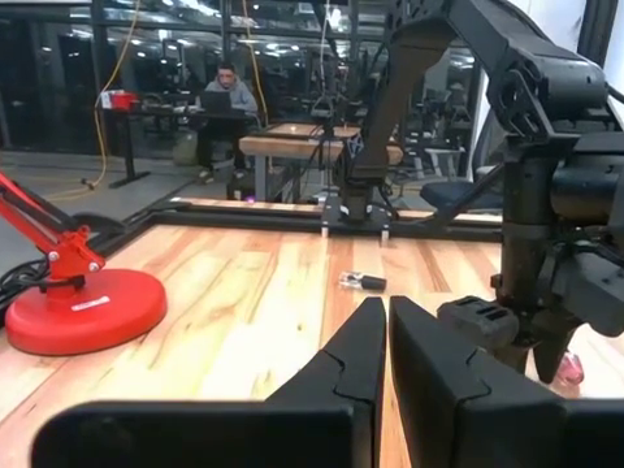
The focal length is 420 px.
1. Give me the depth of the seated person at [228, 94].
around 3.60 m
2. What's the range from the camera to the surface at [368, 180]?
around 0.72 m
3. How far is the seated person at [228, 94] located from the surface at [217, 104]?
around 0.12 m
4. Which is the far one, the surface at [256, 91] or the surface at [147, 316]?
the surface at [256, 91]
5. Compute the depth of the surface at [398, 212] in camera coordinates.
around 0.86 m
